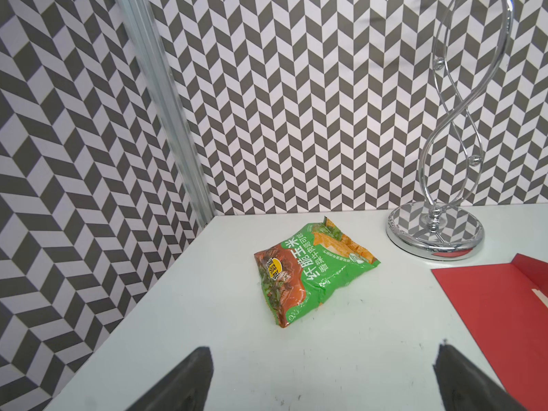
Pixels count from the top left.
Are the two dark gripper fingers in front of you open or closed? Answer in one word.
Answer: Open
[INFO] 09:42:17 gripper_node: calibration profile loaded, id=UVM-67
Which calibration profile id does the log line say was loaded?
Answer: UVM-67
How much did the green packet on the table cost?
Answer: Can't tell from the photo.
Need to know the nearer one: pixel [268, 106] or pixel [255, 328].
Answer: Pixel [255, 328], I think.
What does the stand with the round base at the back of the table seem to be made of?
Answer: It seems to be made of shiny, chrome-like metal.
